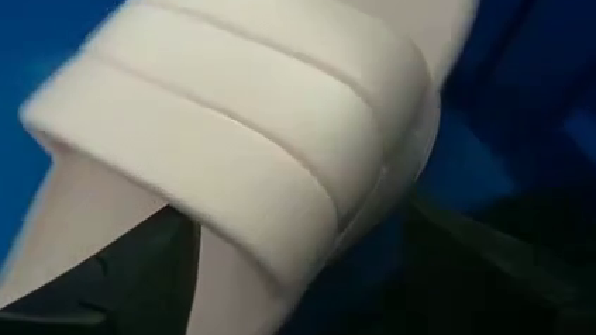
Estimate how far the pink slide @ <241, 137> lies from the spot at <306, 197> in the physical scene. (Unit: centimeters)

The distance from the spot at <306, 197> to the pink slide @ <241, 137> is 2.1 cm.

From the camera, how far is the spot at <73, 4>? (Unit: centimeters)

The spot at <73, 4> sits 28.0 cm from the camera.

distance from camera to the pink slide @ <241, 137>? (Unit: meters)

The depth of the pink slide @ <241, 137> is 0.111 m.

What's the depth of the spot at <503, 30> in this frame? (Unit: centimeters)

From the lens, the spot at <503, 30> is about 18.2 cm away.

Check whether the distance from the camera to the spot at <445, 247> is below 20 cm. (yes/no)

Yes

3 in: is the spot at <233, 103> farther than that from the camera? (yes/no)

Yes

